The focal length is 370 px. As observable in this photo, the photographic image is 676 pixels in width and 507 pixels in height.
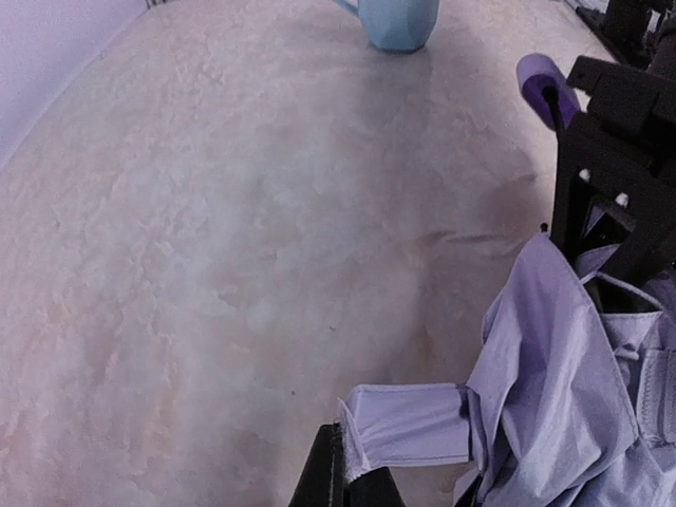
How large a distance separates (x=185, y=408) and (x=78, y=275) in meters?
0.127

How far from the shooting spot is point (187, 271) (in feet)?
0.674

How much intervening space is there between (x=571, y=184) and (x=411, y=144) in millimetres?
137

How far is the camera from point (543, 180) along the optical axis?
0.734 ft

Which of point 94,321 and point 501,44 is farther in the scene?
point 501,44

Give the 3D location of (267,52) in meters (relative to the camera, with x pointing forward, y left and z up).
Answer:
(0.342, 0.074, 0.208)

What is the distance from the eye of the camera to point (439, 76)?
295mm

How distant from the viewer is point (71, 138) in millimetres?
302

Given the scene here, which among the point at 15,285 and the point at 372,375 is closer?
the point at 372,375

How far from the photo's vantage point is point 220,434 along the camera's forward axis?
156 millimetres

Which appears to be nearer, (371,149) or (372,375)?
(372,375)

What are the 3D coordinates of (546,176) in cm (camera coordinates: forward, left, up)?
(22.6, -14.2, 5.3)

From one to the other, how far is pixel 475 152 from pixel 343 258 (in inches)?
4.84

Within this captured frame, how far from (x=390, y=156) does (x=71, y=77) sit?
0.494 m

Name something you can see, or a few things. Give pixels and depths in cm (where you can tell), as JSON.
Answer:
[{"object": "light blue cup", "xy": [398, 21], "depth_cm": 28.5}, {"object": "strap", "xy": [412, 423]}]

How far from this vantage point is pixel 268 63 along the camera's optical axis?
0.327 meters

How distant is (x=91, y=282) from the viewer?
0.207 meters

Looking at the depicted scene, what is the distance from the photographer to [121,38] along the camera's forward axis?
1.447 ft
